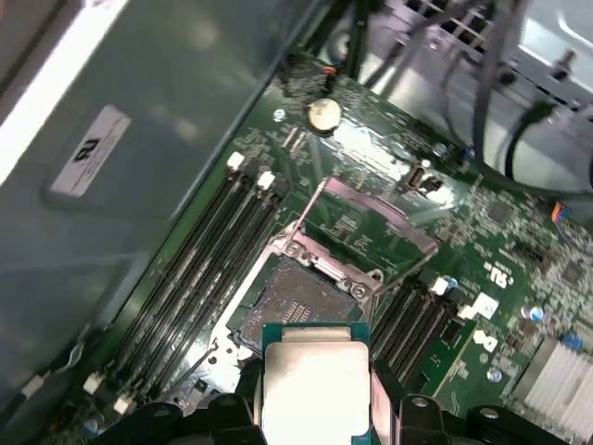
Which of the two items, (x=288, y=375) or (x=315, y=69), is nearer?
(x=288, y=375)

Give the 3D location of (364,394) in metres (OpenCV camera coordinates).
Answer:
(0.028, 0.067, 0.147)

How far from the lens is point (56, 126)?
9.2 centimetres

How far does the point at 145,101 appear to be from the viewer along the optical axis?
122 mm

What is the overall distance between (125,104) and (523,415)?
0.870 feet

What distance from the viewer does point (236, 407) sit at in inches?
4.05

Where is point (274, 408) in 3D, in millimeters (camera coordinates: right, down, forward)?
(-8, 72, 146)

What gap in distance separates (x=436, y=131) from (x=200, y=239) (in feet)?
0.545

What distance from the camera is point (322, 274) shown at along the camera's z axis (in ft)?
0.716

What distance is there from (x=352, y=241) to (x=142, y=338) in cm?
13.9

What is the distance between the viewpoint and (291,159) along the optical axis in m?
0.225

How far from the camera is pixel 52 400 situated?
205 millimetres

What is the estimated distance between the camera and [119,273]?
19.4 cm

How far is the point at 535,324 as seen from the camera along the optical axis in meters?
0.223

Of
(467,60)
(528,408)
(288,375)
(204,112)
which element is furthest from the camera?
(467,60)

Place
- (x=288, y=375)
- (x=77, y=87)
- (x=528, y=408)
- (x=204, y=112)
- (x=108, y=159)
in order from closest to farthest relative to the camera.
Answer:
(x=77, y=87) → (x=108, y=159) → (x=288, y=375) → (x=204, y=112) → (x=528, y=408)

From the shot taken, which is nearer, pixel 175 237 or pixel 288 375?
pixel 288 375

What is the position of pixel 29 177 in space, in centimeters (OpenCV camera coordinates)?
(-6.9, -1.3, 9.4)

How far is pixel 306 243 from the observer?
210 mm

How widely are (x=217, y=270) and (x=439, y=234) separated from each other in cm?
13.6

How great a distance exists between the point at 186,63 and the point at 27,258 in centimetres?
8.4

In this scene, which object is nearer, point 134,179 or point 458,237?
point 134,179

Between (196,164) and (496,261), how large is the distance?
188mm
